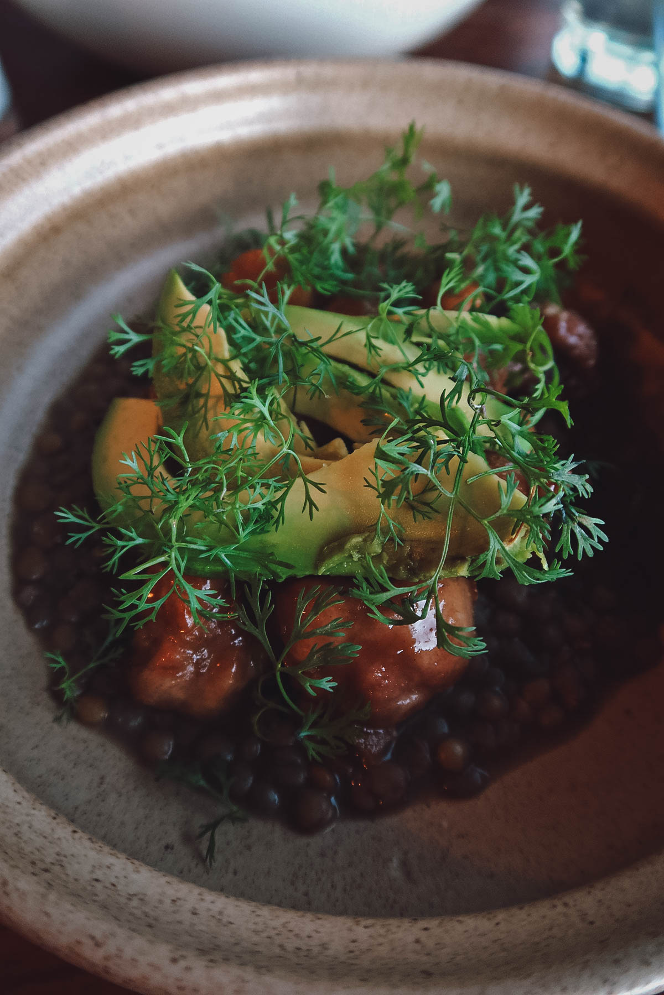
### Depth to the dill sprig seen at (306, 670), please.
17.6 cm

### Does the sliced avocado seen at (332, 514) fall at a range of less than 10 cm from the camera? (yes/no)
no

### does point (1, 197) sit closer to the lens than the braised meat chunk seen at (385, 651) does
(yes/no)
no

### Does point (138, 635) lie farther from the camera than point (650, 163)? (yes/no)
no

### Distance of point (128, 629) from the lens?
19.2 cm

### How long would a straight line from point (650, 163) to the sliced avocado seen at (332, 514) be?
12.9 cm

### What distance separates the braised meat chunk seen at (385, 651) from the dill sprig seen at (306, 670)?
1.7 cm

